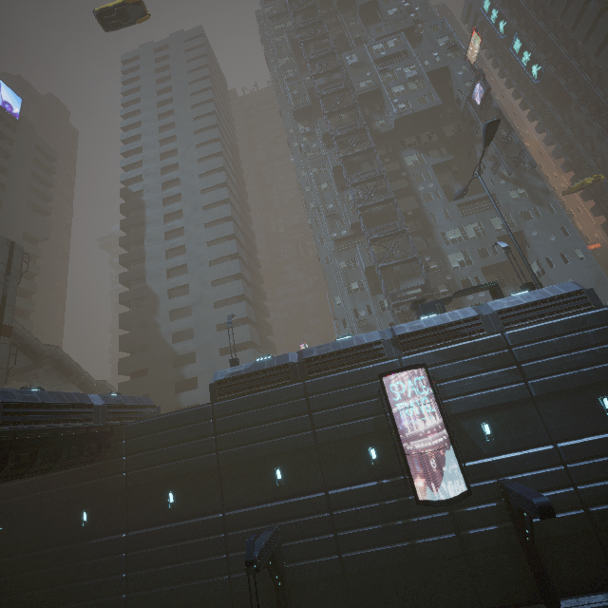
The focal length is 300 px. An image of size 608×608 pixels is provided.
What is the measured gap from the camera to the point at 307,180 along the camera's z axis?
148ft

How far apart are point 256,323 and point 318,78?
3680 cm

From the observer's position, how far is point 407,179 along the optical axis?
38594 mm

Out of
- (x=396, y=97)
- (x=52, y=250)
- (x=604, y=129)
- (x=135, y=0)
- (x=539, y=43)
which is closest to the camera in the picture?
(x=135, y=0)

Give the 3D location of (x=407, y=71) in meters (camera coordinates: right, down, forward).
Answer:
(13.73, -30.94, 40.50)

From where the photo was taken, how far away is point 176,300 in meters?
38.8

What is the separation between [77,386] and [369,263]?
34.6 meters

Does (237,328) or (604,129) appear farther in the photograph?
(604,129)

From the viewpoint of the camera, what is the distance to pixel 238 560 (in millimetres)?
16172

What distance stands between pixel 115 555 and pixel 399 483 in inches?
656

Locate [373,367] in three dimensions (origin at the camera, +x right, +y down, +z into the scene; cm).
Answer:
(417, 377, 1814)

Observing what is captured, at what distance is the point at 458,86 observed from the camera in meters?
38.8

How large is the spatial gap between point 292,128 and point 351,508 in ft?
169

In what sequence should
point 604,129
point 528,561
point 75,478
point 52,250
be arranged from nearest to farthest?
1. point 528,561
2. point 75,478
3. point 604,129
4. point 52,250

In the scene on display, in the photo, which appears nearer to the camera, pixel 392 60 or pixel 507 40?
pixel 392 60

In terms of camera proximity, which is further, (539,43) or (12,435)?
(539,43)

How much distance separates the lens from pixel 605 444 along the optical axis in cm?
1502

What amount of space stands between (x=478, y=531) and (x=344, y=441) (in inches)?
293

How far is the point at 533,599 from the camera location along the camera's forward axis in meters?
13.8

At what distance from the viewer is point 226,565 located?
1625 centimetres

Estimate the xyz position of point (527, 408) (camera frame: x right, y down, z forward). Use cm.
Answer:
(1197, 557, 1627)

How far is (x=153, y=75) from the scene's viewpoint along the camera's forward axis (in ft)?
181

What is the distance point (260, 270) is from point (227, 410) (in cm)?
5595
